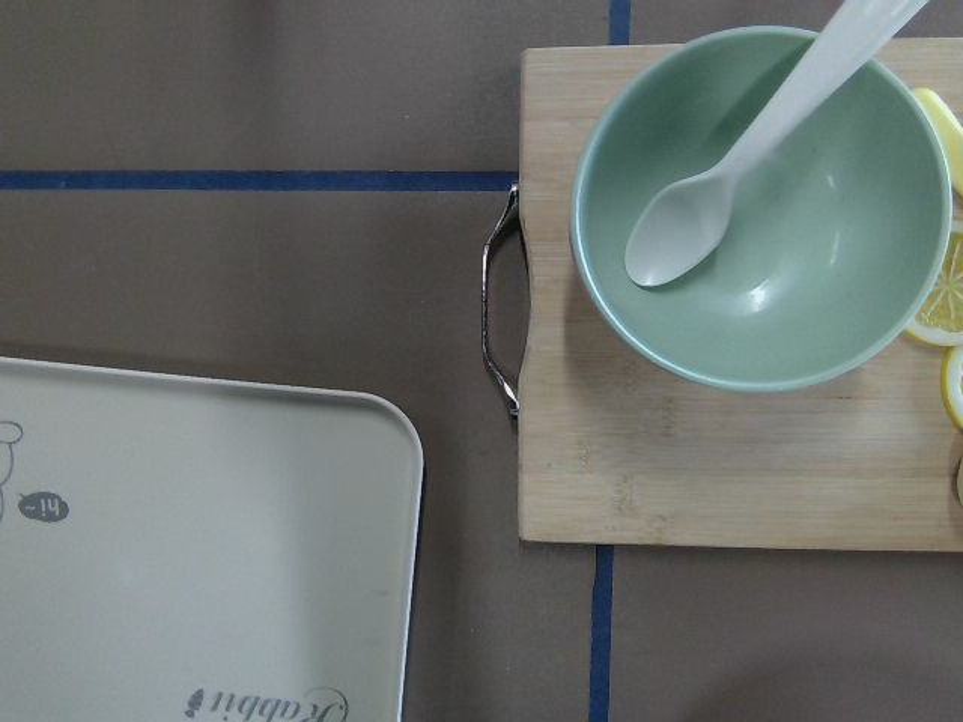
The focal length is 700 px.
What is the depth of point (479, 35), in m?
0.35
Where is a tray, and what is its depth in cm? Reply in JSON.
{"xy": [208, 534], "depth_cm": 36.7}
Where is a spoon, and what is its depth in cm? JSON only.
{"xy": [683, 224], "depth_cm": 29.5}
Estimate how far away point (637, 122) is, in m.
0.28
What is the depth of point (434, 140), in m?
0.35
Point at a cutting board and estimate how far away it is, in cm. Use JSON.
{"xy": [637, 455], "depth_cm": 33.5}
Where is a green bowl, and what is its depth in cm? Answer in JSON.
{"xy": [823, 266], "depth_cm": 29.3}
